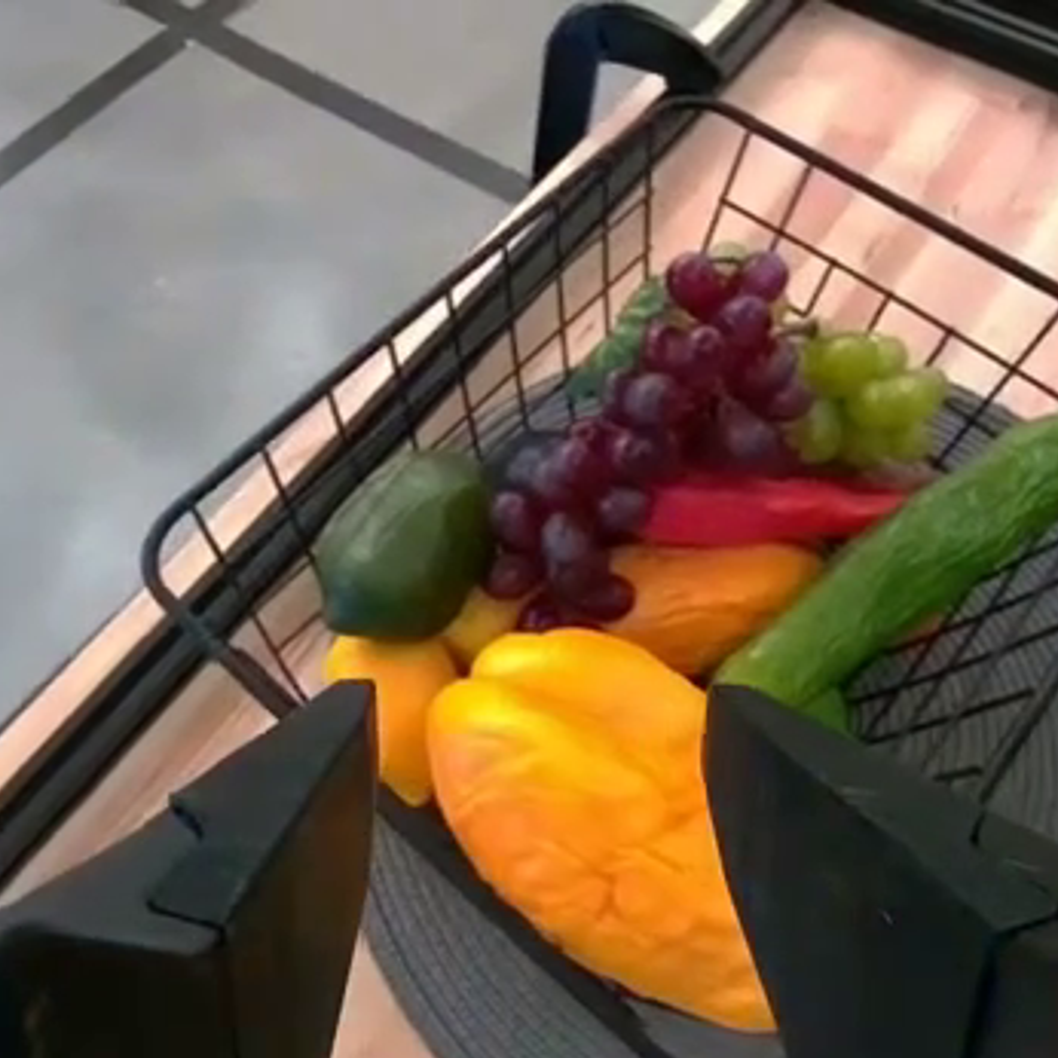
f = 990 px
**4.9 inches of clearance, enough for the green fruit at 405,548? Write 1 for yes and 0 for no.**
1

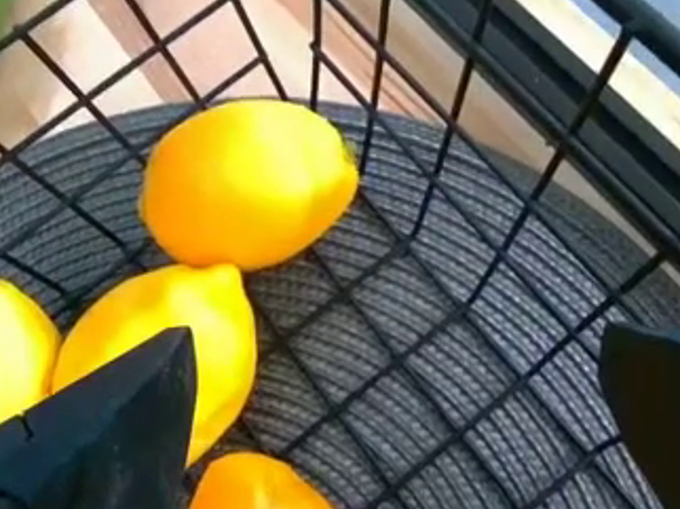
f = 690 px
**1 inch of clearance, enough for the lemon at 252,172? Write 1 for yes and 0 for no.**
0

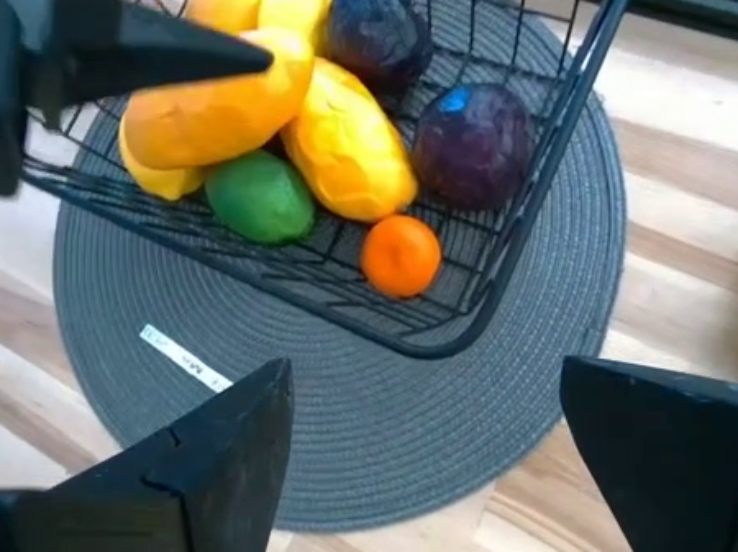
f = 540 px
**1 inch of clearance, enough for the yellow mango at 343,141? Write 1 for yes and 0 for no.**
0

